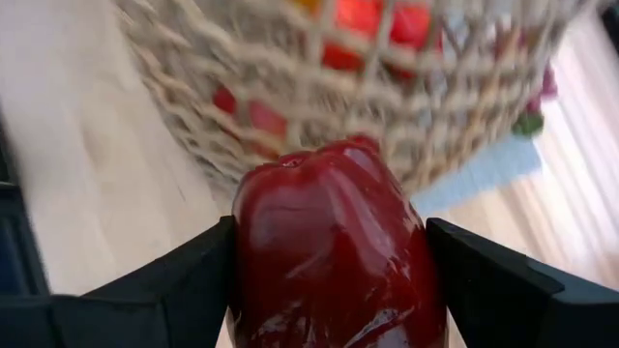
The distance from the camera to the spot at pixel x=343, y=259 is 82 mm.
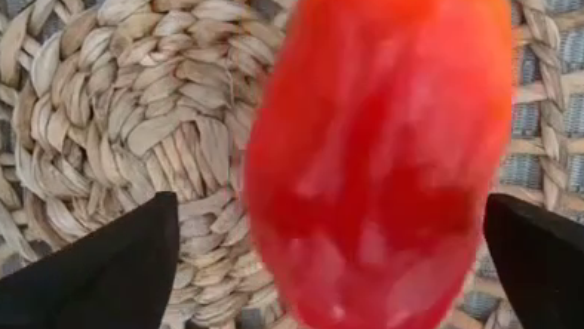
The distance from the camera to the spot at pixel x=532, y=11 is 152 mm.
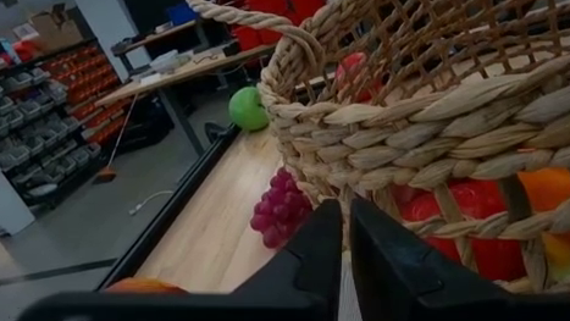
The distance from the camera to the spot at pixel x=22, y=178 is 3797 mm.
